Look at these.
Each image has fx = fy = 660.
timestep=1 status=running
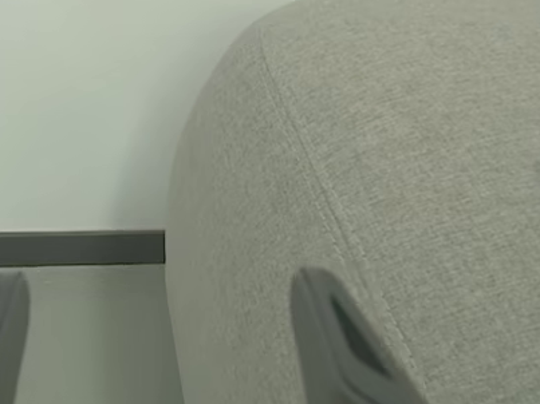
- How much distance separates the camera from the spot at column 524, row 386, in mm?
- 207 mm
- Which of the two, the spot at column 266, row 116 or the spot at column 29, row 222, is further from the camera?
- the spot at column 29, row 222
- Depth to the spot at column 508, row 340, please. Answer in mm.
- 218 mm
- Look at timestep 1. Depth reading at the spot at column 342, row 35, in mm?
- 361 mm
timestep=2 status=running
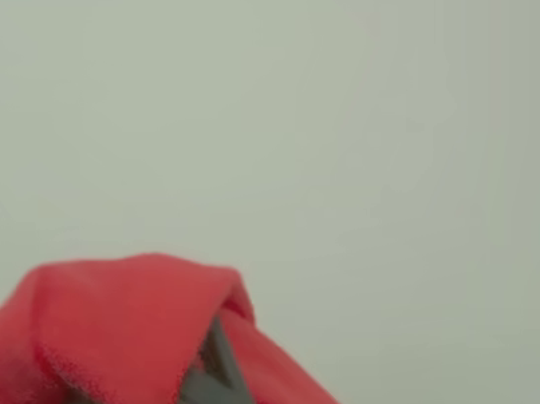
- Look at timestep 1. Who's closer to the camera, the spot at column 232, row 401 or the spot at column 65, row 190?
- the spot at column 232, row 401
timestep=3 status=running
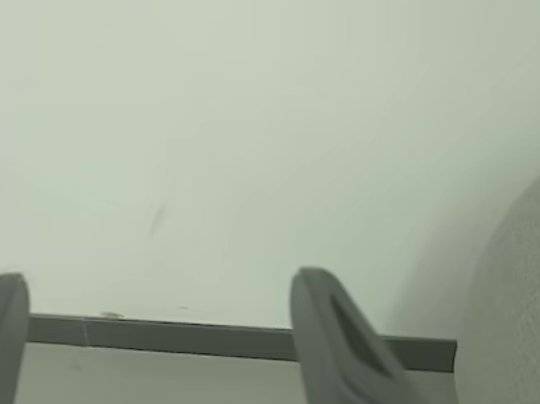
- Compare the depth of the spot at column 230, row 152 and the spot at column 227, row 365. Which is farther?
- the spot at column 227, row 365
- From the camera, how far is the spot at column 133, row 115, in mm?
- 605 mm
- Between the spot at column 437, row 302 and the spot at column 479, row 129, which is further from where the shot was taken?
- the spot at column 437, row 302
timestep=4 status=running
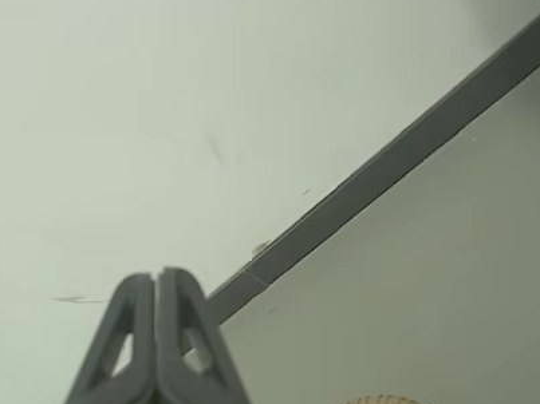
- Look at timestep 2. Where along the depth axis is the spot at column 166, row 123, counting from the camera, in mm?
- 511 mm
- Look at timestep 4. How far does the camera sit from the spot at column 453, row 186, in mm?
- 708 mm
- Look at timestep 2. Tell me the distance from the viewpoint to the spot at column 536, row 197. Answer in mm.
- 491 mm
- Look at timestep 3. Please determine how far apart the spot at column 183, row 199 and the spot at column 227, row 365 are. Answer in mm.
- 220 mm
